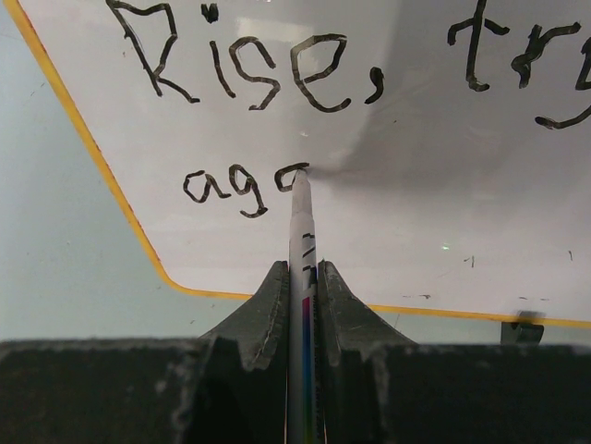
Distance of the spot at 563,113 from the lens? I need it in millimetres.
138 millimetres.

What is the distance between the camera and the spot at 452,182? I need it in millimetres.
169 millimetres.

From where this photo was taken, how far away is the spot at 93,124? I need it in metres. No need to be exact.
0.18 metres.

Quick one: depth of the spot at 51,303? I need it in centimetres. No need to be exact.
31 centimetres.

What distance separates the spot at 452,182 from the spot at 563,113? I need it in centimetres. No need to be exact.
5 centimetres.

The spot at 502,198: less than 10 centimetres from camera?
No.

